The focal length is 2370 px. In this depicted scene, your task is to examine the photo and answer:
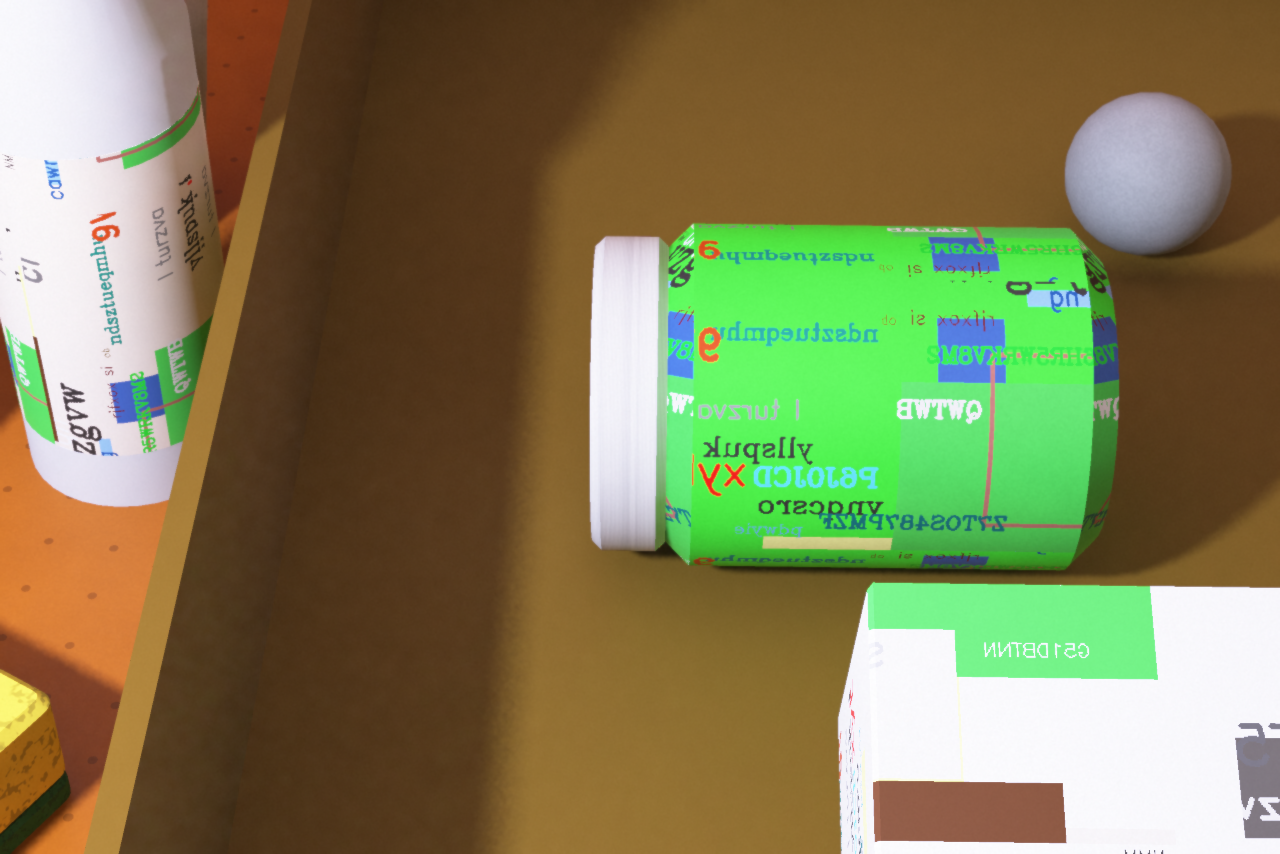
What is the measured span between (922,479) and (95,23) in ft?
0.59

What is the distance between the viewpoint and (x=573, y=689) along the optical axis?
0.48 m

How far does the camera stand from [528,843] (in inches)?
17.63

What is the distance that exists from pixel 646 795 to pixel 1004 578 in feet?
0.32

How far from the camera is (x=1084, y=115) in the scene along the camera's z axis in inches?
24.96

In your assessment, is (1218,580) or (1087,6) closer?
(1218,580)

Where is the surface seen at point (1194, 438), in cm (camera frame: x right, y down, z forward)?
(12.5, 0.3, 53.6)

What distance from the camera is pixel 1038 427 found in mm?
456

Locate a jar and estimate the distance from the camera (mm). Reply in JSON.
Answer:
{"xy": [853, 396], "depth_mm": 456}

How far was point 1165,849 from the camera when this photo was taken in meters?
0.32

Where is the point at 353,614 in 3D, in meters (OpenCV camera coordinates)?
(-0.060, 0.039, 0.493)

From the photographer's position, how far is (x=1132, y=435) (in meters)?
0.54

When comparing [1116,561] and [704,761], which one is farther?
[1116,561]

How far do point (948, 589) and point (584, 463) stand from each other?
0.20 m

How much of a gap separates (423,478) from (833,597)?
96 millimetres

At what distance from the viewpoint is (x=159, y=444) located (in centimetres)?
51.3

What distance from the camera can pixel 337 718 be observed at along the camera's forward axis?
47.1cm

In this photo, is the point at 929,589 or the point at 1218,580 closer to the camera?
the point at 929,589
